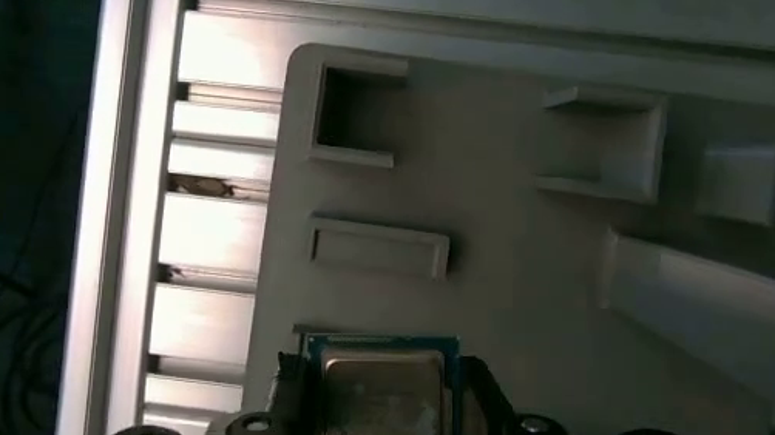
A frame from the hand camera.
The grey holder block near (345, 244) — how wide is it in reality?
1.9 centimetres

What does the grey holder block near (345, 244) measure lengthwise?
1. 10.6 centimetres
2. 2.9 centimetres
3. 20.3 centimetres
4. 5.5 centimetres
4. 5.5 centimetres

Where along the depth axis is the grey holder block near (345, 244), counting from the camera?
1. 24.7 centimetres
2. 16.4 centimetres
1. 24.7 centimetres

